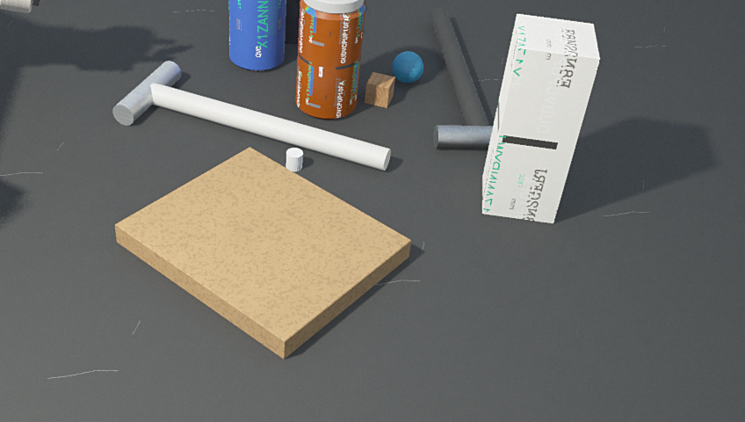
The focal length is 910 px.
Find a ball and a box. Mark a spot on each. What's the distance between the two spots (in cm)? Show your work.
Ball: pixel (408, 67), depth ≈ 113.3 cm
Box: pixel (538, 117), depth ≈ 88.4 cm
Offset across the image ≈ 14.7 cm
Depth offset = 113.3 − 88.4 = 24.9 cm
Total distance = √(offset across the image² + depth offset²) = √(14.7² + 24.9²) = 28.9 cm
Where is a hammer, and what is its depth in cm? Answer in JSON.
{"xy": [463, 90], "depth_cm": 111.4}
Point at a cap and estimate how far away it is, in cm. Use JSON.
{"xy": [294, 159], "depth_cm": 98.3}
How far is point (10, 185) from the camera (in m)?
0.931
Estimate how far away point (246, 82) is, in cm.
112.7
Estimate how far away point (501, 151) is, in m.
0.914
